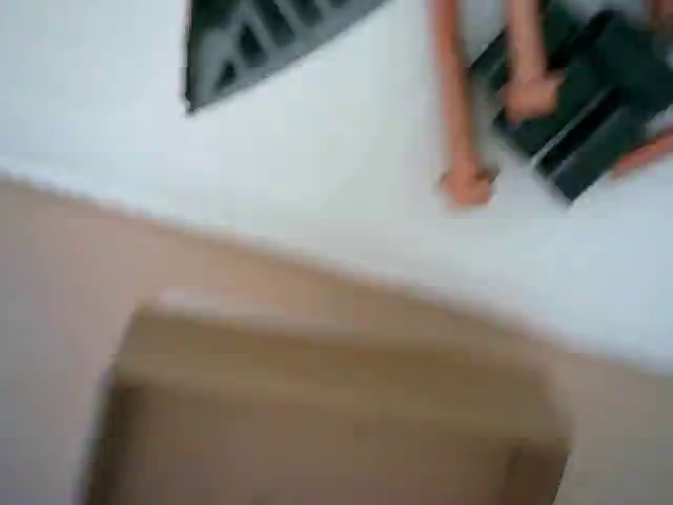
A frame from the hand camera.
> Estimate the camera's range to pixel (135, 458).
0.274 m.
